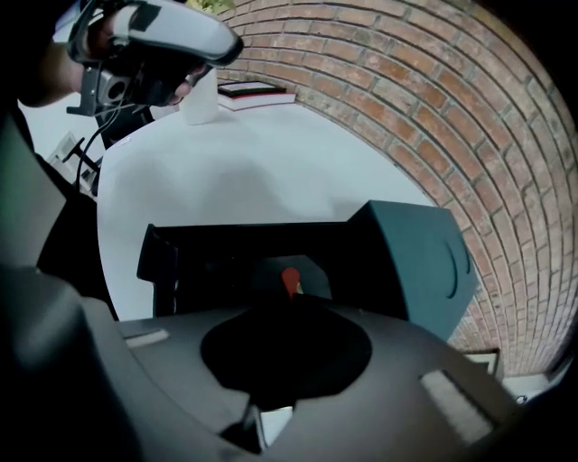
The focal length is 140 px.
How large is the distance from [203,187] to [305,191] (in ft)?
0.492

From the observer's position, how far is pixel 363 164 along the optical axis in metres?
0.283

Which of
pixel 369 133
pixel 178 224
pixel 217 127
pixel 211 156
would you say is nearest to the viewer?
pixel 178 224

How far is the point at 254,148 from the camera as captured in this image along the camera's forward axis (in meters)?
0.227

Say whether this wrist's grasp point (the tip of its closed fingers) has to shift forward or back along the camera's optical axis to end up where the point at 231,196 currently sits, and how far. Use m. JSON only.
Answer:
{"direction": "forward", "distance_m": 0.066}

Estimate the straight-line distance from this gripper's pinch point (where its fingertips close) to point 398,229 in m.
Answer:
0.120

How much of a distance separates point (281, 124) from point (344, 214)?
0.278 metres

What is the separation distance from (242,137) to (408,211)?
306mm

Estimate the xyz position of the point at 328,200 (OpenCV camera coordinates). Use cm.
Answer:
(5.6, -4.3, 20.3)

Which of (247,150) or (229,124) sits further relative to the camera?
(229,124)

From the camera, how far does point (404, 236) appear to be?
108 millimetres

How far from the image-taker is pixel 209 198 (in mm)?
165

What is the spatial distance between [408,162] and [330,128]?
247mm

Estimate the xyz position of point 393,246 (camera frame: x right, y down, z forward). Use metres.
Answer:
(0.085, 0.015, 0.099)

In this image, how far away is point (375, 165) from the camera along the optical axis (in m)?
0.296

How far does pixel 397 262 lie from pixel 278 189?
0.553ft

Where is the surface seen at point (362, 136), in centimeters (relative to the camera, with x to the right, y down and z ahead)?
(21.6, -28.2, 34.5)

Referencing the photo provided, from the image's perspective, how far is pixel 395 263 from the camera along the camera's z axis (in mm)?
92

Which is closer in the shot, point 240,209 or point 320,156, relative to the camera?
point 240,209

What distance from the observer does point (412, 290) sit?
85mm

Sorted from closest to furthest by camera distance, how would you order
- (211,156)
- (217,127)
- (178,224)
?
(178,224)
(211,156)
(217,127)

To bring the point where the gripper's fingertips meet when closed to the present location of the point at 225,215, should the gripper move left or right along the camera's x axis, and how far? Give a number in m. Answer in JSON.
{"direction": "left", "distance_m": 0.076}

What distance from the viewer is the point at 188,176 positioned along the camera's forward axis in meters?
0.174

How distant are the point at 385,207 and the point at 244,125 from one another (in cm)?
32.5

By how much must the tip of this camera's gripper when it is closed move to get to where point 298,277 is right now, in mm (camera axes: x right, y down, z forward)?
(14, -2, 31)

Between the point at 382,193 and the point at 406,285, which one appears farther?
the point at 382,193

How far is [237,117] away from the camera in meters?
0.275
